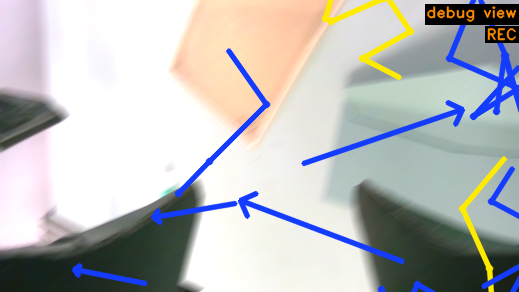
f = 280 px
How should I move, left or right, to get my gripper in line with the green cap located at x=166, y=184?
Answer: Hmm, left.
